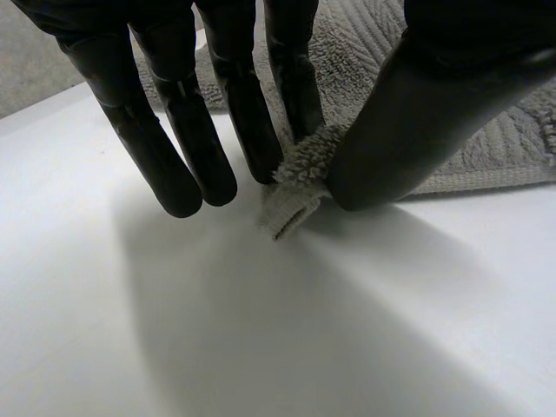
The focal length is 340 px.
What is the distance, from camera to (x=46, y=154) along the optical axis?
0.812 ft

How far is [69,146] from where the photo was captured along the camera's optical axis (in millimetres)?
247

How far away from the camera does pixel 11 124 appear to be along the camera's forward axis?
43.6 centimetres

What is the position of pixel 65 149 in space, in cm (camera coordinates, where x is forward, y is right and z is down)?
(24.4, -15.4, -4.4)

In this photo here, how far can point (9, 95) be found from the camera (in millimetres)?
494

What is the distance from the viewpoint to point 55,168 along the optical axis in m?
0.228

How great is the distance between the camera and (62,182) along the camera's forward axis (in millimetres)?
212

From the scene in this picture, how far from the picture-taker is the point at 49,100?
496 mm

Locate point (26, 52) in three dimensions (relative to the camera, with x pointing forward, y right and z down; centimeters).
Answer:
(48.5, -36.2, -22.8)

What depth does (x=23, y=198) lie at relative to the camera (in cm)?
20.7

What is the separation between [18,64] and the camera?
486 millimetres
